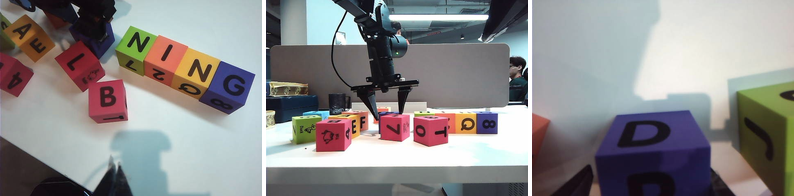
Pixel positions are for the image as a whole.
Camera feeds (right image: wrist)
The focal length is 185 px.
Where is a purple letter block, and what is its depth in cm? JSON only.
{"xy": [651, 143], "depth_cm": 8.7}
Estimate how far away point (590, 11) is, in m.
0.108
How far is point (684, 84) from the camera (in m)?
0.125
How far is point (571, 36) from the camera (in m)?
0.111
